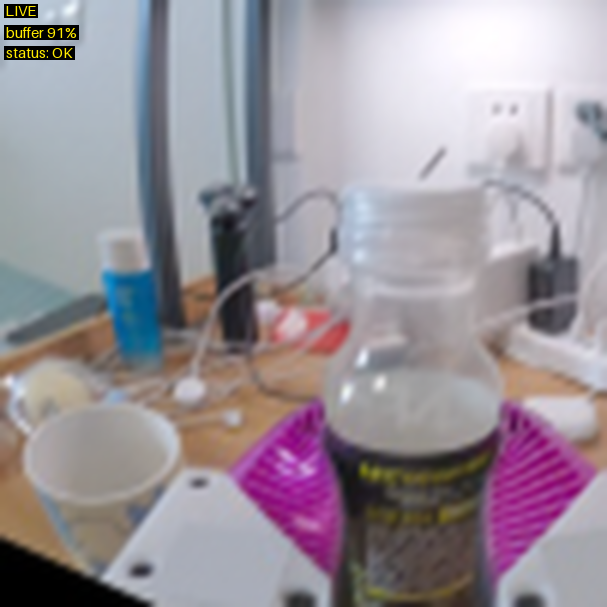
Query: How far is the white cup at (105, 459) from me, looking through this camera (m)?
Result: 0.270 m
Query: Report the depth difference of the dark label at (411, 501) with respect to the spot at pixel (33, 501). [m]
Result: -0.186 m
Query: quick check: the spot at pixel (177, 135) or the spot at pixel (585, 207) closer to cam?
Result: The spot at pixel (585, 207)
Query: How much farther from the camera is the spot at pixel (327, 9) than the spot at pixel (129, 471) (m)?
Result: 0.268 m
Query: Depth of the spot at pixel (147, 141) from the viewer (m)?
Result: 0.462 m
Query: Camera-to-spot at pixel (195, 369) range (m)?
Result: 0.447 m
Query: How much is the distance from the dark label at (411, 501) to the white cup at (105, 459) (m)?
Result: 0.212 m
